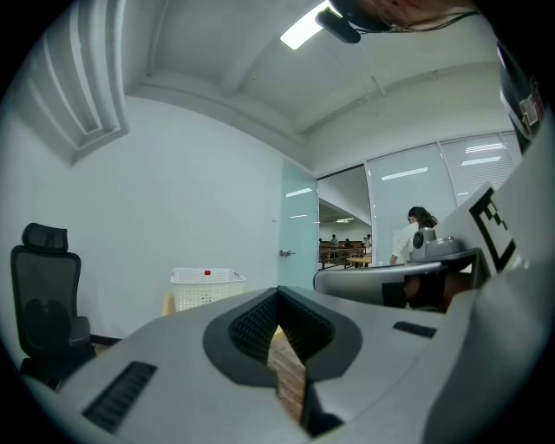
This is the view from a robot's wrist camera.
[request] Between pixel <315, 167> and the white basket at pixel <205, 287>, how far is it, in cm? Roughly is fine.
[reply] Just about 263 centimeters.
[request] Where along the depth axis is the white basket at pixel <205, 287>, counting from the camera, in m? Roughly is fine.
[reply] Estimated at 0.50 meters.
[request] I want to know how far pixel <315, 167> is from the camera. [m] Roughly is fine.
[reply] It's 2.46 meters away.
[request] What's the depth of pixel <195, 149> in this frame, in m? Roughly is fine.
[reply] Looks like 1.13 meters.
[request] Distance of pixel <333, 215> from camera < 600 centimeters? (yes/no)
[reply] Yes
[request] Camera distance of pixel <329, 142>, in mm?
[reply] Roughly 2249 millimeters.
